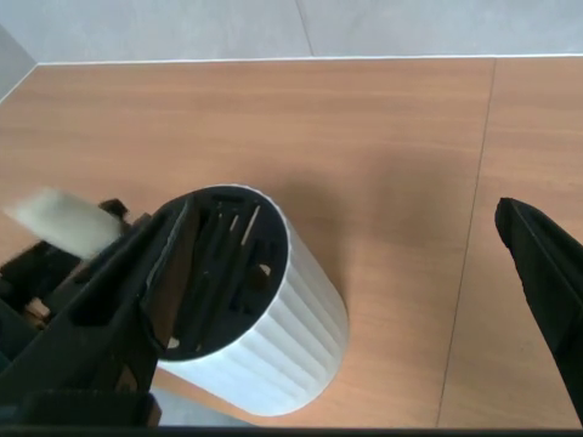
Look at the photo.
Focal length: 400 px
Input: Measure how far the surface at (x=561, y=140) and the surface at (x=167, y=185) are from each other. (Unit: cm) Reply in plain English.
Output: From the surface at (x=561, y=140) to the surface at (x=167, y=185) it is 59.0 centimeters.
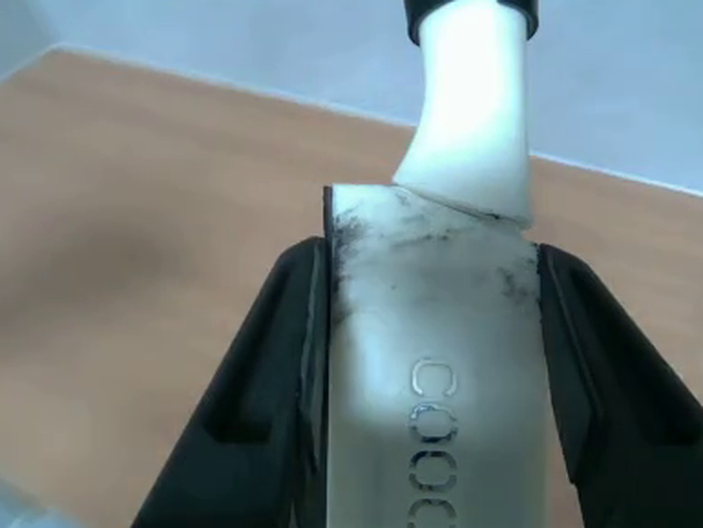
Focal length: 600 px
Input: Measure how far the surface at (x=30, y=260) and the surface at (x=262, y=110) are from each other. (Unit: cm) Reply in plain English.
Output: From the surface at (x=30, y=260) to the surface at (x=262, y=110) it is 37.1 centimeters.
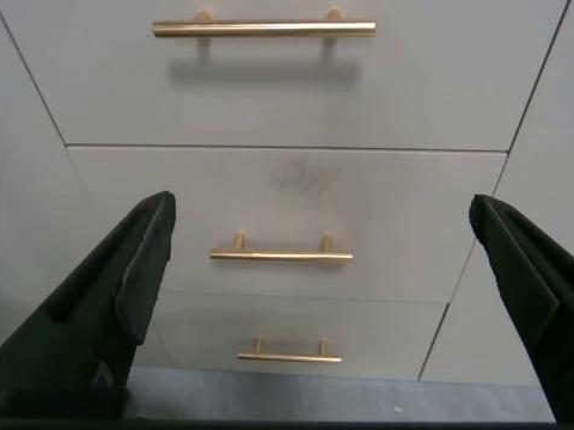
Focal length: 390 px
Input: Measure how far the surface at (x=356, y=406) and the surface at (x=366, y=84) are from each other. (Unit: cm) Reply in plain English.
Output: From the surface at (x=356, y=406) to the surface at (x=366, y=84) it is 58.2 centimeters.
